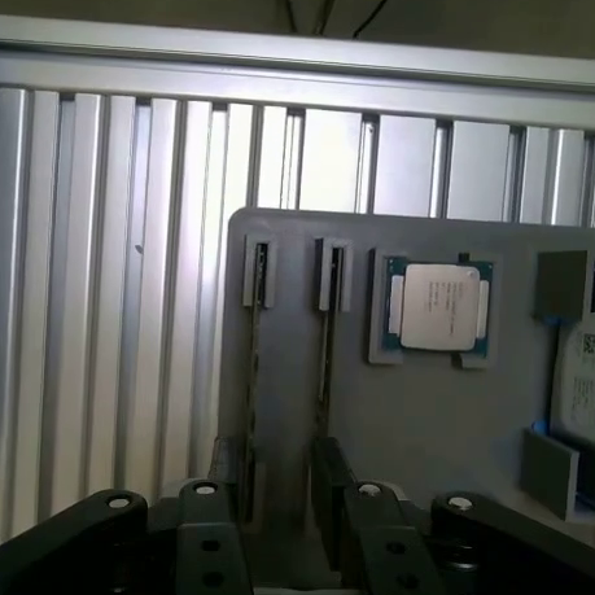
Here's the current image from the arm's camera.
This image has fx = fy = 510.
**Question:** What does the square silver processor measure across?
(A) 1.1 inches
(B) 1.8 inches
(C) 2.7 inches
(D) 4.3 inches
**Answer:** (B)

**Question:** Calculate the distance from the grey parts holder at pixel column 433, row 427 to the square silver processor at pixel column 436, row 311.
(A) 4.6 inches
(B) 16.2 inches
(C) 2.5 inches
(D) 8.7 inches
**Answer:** (C)

